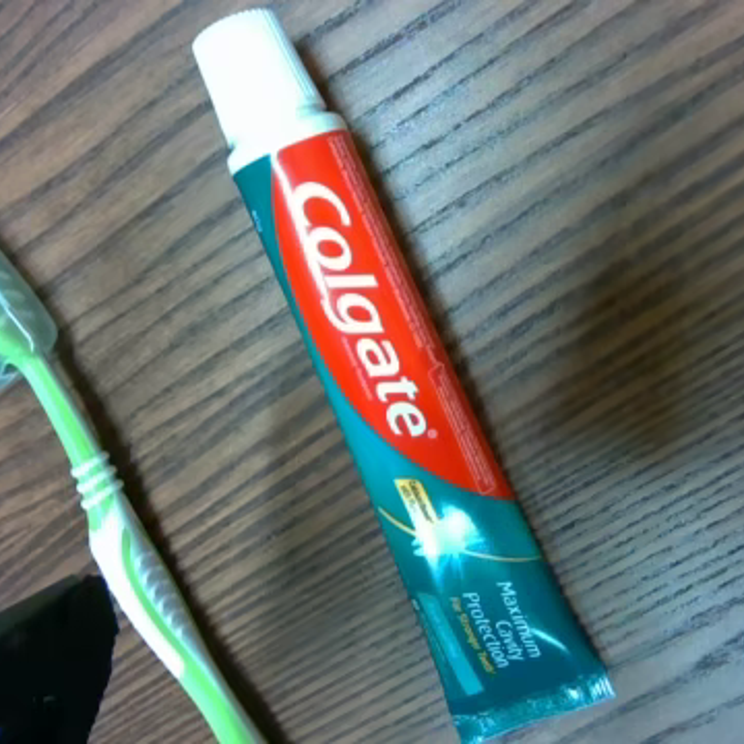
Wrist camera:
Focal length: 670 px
Sideways and up-down adjustment to point the claw at the toothpaste tube at (521, 670)? Reply in plain English.
You point straight at the toothpaste tube at (521, 670) after moving 0.020 metres right and 0.040 metres down.
remaining fingertip advance to the toothpaste tube at (521, 670)? Reply in plain English.
Measured along the approach axis, the fingertips are short of the toothpaste tube at (521, 670) by 0.025 metres.
